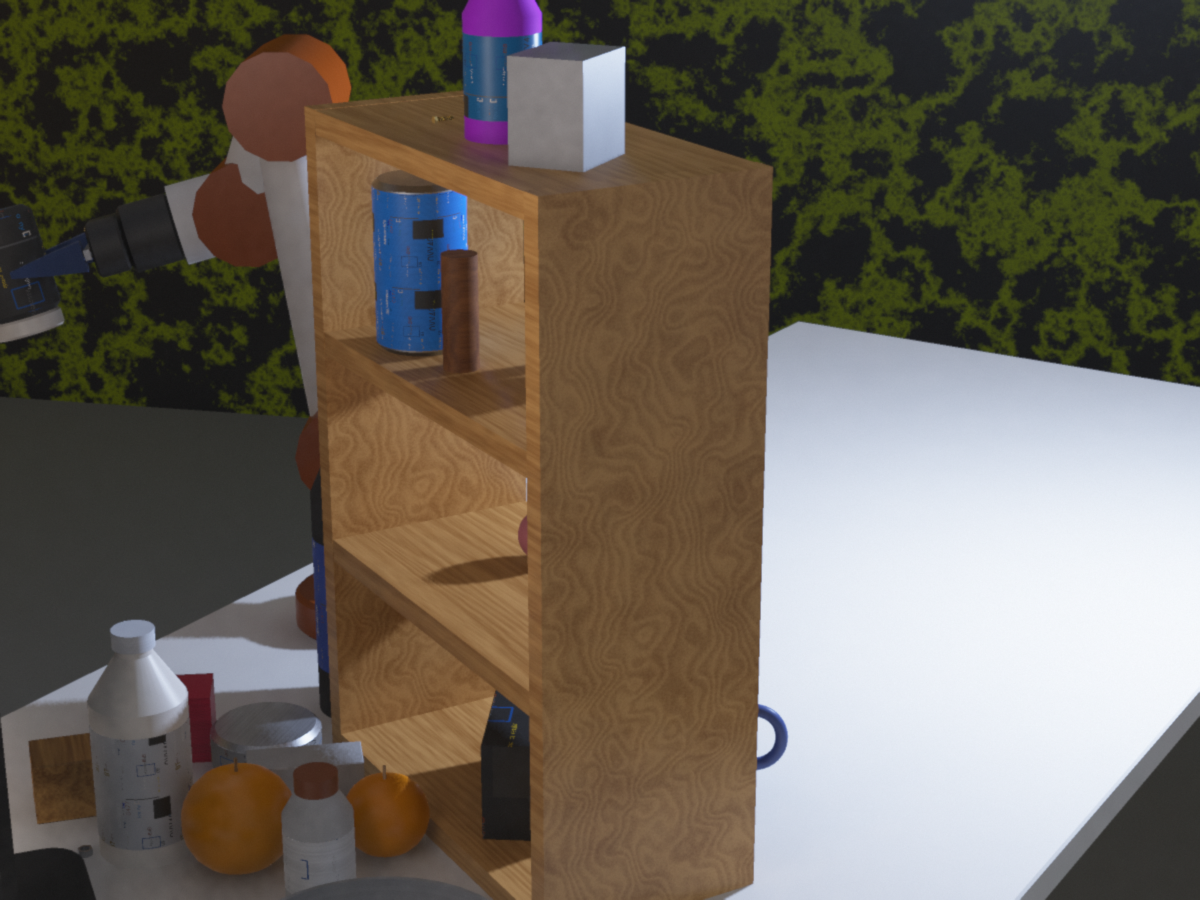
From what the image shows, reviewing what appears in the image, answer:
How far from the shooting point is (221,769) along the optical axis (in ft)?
4.994

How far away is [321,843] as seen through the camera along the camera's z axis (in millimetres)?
1454

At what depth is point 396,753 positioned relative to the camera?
1.666 m

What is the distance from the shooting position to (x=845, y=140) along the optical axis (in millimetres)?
4715

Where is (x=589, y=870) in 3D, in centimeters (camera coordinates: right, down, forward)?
(-0.7, 27.8, 143.7)

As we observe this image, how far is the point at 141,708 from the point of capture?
1.499 m

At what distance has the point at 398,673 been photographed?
5.602ft

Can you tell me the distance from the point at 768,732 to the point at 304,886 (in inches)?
17.19

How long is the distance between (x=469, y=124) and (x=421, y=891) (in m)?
0.502

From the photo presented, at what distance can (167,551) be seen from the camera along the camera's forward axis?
4.388m

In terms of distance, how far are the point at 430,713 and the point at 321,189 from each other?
438 millimetres

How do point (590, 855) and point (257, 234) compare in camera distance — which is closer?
point (590, 855)

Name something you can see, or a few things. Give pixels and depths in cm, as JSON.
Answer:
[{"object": "bottle", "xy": [317, 830], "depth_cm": 145.0}, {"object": "can", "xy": [412, 259], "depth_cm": 150.5}]

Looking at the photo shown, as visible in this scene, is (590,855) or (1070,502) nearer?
(590,855)

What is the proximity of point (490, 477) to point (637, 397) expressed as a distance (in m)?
0.372

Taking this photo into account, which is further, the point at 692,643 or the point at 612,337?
the point at 692,643

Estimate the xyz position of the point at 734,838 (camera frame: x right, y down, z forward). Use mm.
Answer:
(93, 267, 1495)

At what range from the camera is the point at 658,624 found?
4.618 feet
